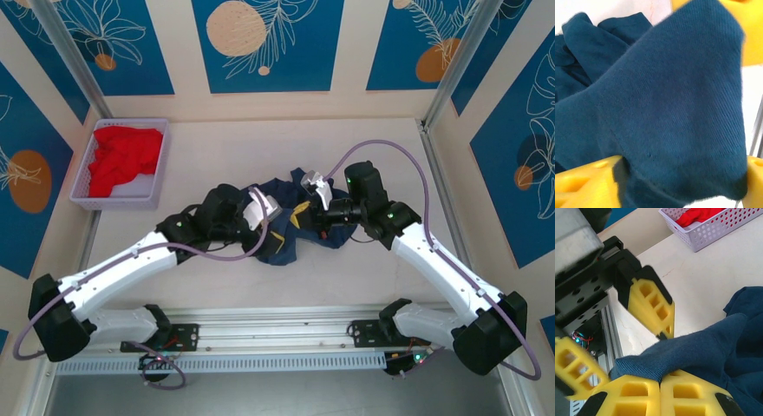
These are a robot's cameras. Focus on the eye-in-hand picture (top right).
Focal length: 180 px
Aligning the claw with the t-shirt at x=668, y=111 in the gripper frame takes 0.5 cm to the left and 3.4 cm up.
From where the picture was taken, the t-shirt at x=668, y=111 is about 7.6 cm away.
